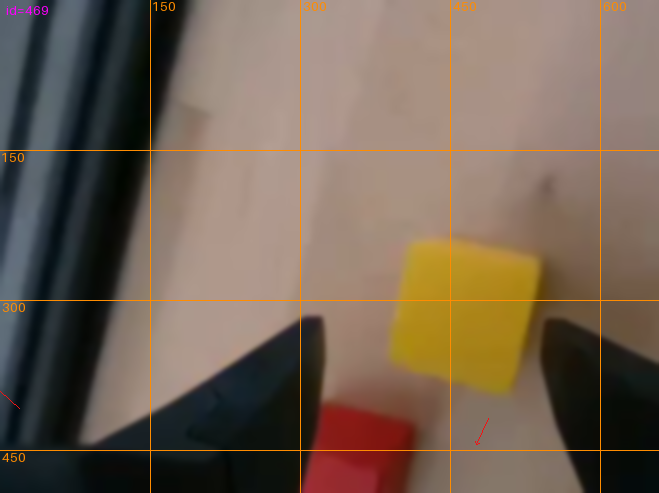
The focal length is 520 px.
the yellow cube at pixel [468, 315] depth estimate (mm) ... 111
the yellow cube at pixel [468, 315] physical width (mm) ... 28
